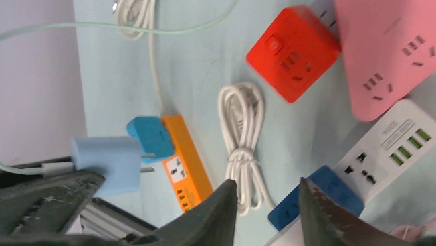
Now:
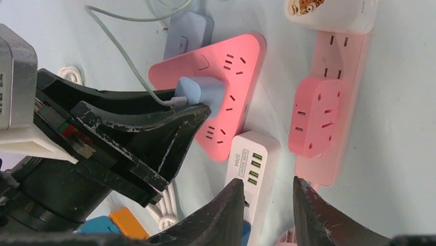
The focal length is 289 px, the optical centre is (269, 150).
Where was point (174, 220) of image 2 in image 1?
[252, 157]
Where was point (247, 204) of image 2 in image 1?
[370, 181]
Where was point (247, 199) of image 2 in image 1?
[377, 176]
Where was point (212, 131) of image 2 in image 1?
[377, 82]
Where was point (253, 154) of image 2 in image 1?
[418, 130]
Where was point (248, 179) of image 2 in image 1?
[391, 154]
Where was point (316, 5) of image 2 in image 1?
out of view
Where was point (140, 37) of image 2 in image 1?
out of view
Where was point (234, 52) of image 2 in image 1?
out of view
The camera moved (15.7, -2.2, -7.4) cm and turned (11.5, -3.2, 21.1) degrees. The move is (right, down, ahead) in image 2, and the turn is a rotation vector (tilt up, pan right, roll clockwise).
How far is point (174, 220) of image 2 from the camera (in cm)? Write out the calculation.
Match in image 1: (252, 157)
Lens distortion: small
With the camera's turn undone = (252, 157) rotated by (-11.5, 3.2, -21.1) degrees = (282, 218)
Shift in x = 282 − 174 = 108 px
Pixels from centre = 282 − 269 = 13 px
Depth = (focal length × move right − pixels from centre × move ahead) / shift = (289 × 15.7 − 13 × (-7.4)) / 108 = (4537.3 − (-96.2)) / 108 = 4633.5 / 108 = 42.9 cm
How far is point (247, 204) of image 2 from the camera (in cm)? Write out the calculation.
Match in image 1: (370, 181)
Lens distortion: small
With the camera's turn undone = (370, 181) rotated by (-11.5, 3.2, -21.1) degrees = (407, 197)
Shift in x = 407 − 247 = 160 px
Pixels from centre = 407 − 269 = 138 px
Depth = (focal length × move right − pixels from centre × move ahead) / shift = (289 × 15.7 − 138 × (-7.4)) / 160 = (4537.3 − (-1021.2)) / 160 = 5558.5 / 160 = 34.7 cm
